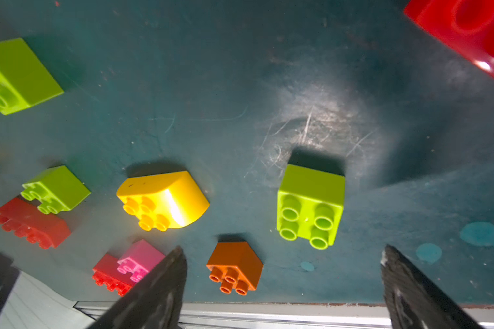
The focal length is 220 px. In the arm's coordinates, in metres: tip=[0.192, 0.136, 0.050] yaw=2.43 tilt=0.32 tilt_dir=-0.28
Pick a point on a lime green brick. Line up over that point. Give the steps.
Lime green brick: pixel (311, 192)
Going straight down, the gripper lands at: (290, 223)
Error right in the image: about 0.008 m
Error up in the image: about 0.017 m
Image right, in the arm's axes = (cos(yaw), sin(yaw)) = (cos(2.43), sin(2.43)) = (-0.757, 0.653)
Image up, in the arm's axes = (-sin(yaw), cos(yaw)) = (-0.653, -0.757)
Move = error right * image right + error up * image up = 0.008 * (-0.757, 0.653) + 0.017 * (-0.653, -0.757) = (-0.017, -0.008) m
Target = tip + move = (0.192, 0.136) + (-0.017, -0.008) = (0.175, 0.128) m
Length of the move = sqrt((-0.017)^2 + (-0.008)^2) = 0.019 m
Lined up to begin with (within 0.02 m)? 0.019 < 0.02, so yes
